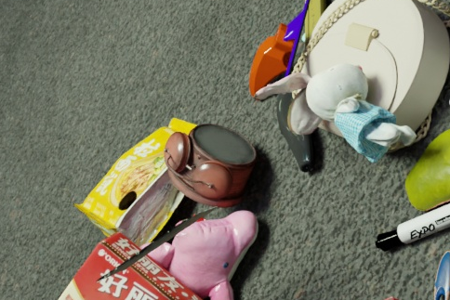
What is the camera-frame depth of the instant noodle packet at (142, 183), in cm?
135.0
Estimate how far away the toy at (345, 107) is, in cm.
103.7
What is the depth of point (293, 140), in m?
1.191
